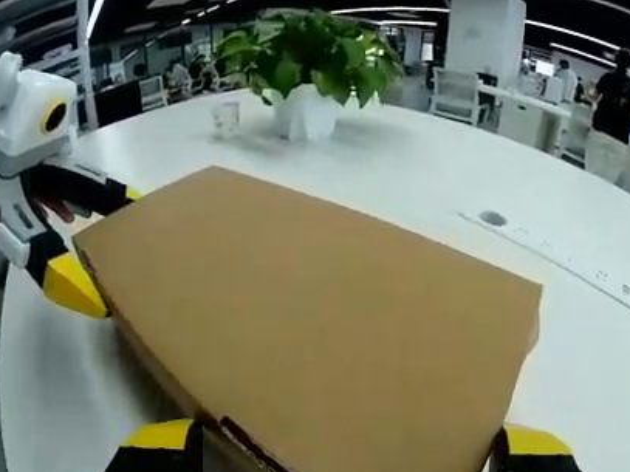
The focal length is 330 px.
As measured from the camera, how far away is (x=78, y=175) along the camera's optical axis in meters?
0.224

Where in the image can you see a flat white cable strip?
[562,270]

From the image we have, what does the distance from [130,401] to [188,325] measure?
0.128 m

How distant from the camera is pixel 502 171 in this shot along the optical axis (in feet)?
1.889

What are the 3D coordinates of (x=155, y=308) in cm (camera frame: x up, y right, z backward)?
(-3.2, -7.6, -13.9)

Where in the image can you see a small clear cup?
(226, 119)

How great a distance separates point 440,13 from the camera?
459.3cm

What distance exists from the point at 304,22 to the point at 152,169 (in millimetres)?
410

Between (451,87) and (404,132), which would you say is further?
(451,87)

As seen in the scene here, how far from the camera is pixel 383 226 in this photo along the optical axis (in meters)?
0.192

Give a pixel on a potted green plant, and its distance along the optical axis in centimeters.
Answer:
[305,62], 56.1 centimeters

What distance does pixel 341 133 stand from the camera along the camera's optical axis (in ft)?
2.472

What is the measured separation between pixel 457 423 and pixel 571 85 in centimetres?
594.7

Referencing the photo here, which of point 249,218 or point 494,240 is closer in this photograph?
point 249,218

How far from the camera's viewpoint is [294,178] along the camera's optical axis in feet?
1.671

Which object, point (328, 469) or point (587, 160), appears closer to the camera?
point (328, 469)

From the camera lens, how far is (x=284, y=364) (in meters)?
0.112

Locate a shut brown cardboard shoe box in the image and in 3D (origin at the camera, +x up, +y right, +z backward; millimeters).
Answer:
(313,324), at (-35, -1, -128)

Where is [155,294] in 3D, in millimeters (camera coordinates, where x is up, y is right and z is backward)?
(-27, -80, -147)

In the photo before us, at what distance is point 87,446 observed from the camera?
5.98 inches

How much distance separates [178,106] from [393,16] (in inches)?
218.69
